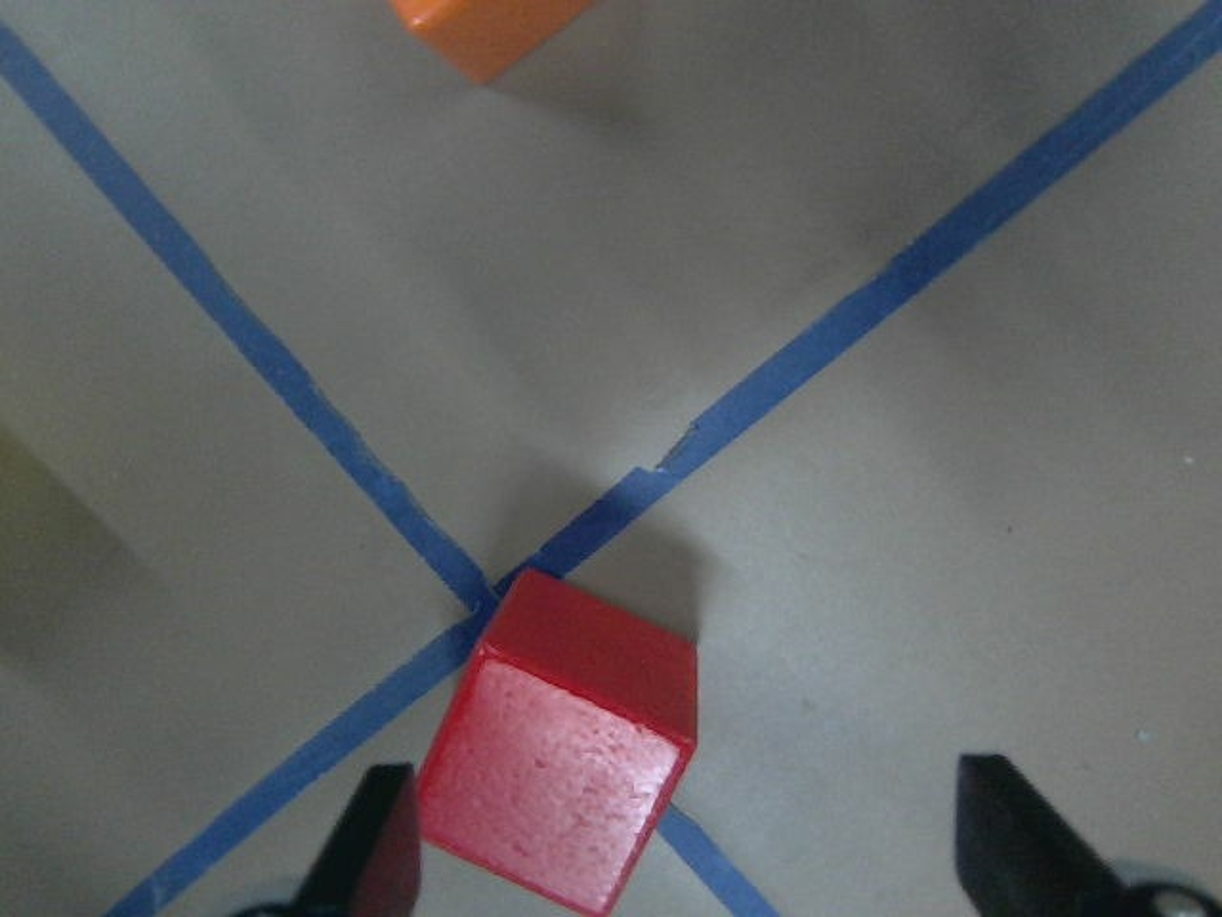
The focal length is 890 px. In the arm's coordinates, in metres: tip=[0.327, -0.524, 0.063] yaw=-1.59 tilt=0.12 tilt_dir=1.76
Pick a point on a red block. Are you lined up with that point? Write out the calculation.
Red block: at (562, 753)
Going straight down, the gripper lands at: (686, 721)
Gap right in the picture ≈ -0.025 m
Gap up in the picture ≈ -0.004 m
Picture right, in the arm's axes = (cos(yaw), sin(yaw)) = (cos(-1.59), sin(-1.59)) = (-0.019, -1.000)
Picture up, in the arm's axes = (-sin(yaw), cos(yaw)) = (1.000, -0.019)
Move = gap right × picture right + gap up × picture up = -0.025 × (-0.019, -1.000) + (-0.004) × (1.000, -0.019) = (-0.004, 0.025) m
Goal = tip + move = (0.327, -0.524) + (-0.004, 0.025) = (0.323, -0.499) m
Length of the move = √((-0.004)² + 0.025²) = 0.025 m
Lined up (within 0.02 m)? 0.025 ≥ 0.02, so no
